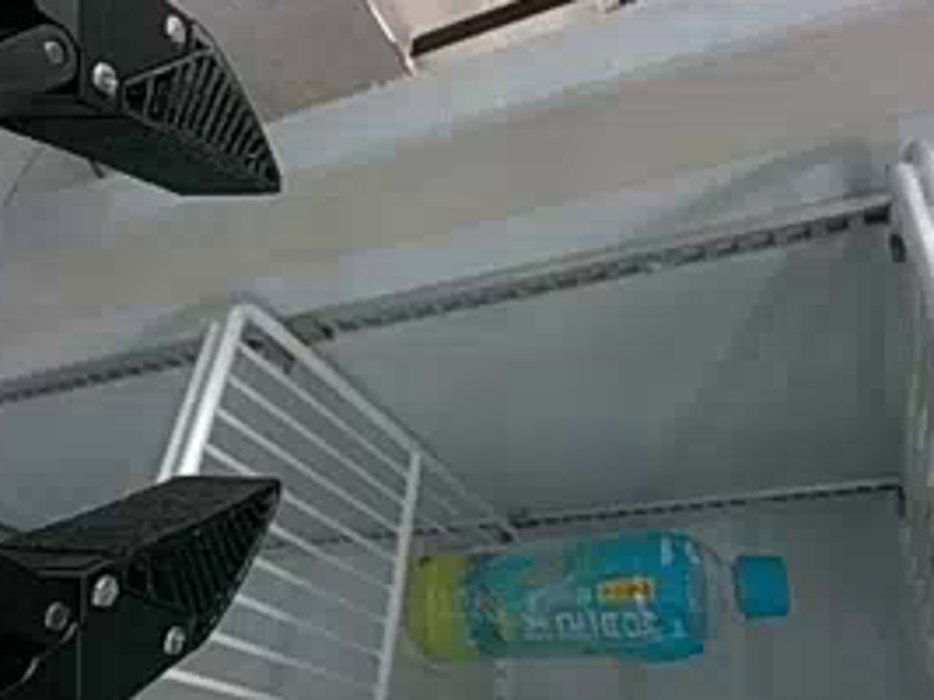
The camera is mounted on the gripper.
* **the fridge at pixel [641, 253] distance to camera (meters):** 0.315
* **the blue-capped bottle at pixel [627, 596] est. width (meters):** 0.056
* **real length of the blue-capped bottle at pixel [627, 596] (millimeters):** 200
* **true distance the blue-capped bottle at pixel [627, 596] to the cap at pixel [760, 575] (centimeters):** 6.7
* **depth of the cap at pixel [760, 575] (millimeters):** 379
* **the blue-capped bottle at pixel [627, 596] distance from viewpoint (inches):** 15.0
